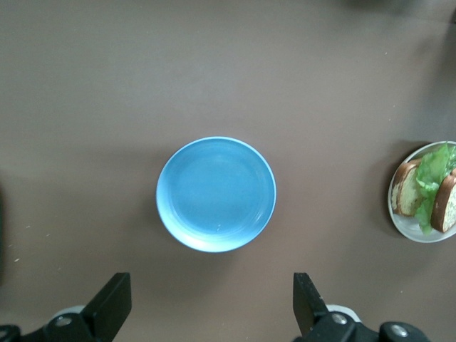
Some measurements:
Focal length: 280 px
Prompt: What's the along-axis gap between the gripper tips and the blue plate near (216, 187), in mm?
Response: 313

